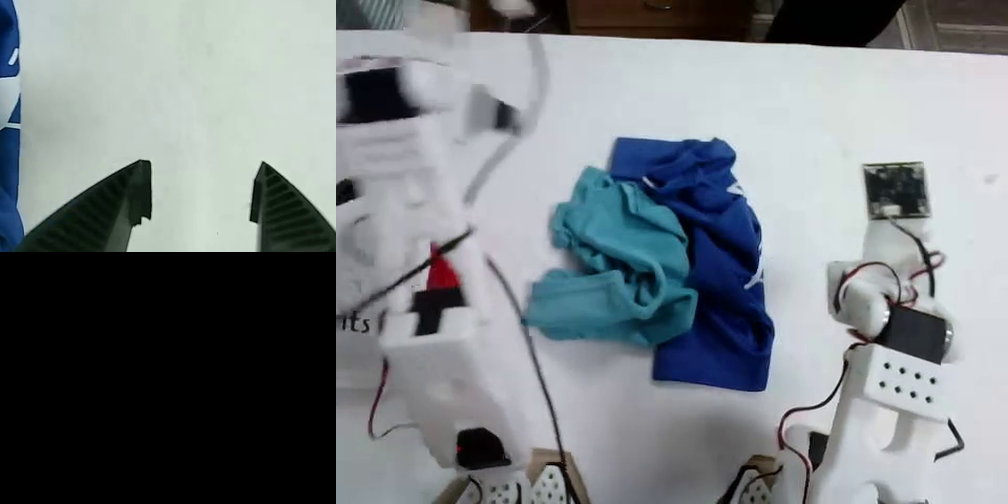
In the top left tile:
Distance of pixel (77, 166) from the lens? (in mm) 225 mm
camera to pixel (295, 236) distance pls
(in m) 0.094 m
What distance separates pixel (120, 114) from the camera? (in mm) 232 mm
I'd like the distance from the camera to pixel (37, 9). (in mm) 232 mm
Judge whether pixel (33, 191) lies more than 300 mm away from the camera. no
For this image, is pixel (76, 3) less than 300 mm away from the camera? yes
